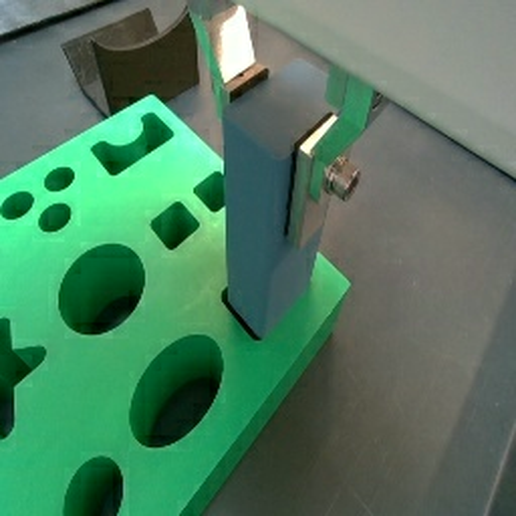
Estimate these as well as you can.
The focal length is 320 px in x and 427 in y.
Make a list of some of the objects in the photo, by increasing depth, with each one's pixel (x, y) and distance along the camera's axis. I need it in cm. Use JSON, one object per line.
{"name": "green block with holes", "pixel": [130, 385], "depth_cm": 17.4}
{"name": "brown curved bracket", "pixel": [117, 65], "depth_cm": 32.4}

